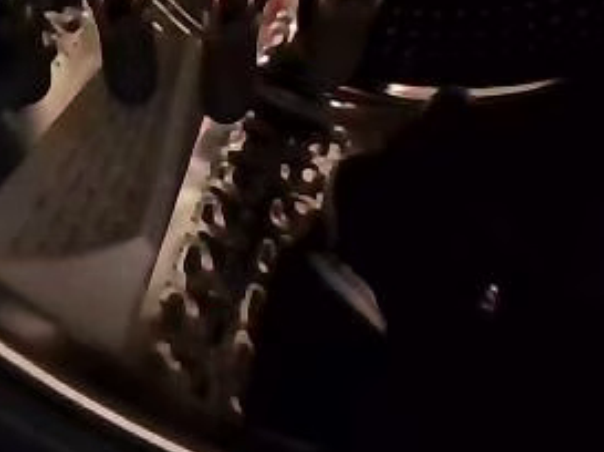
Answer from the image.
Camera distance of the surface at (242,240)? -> 35.7 centimetres
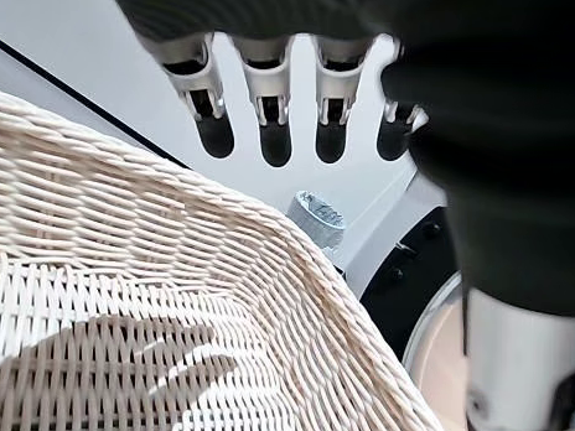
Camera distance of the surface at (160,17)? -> 7.9 centimetres
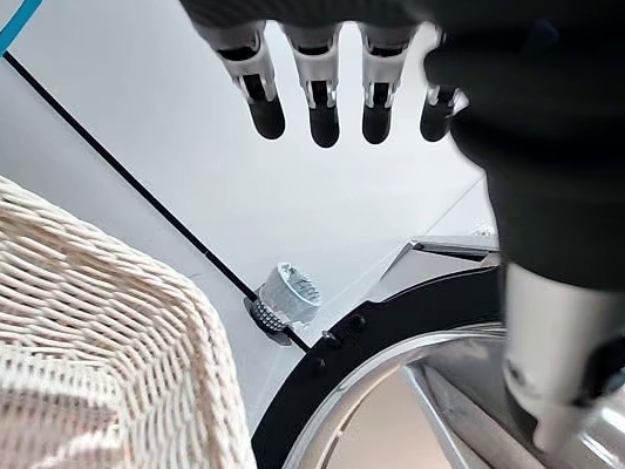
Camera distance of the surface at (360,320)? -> 30.4 centimetres
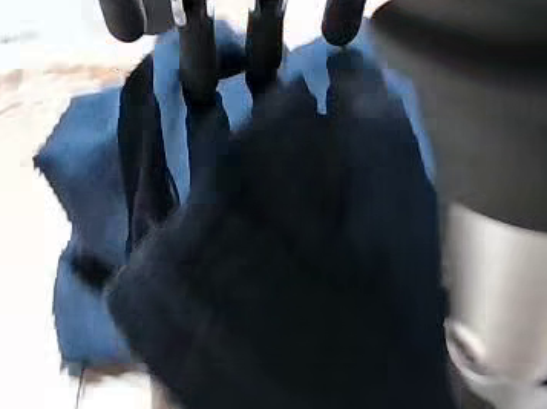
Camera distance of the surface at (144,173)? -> 13.1 centimetres
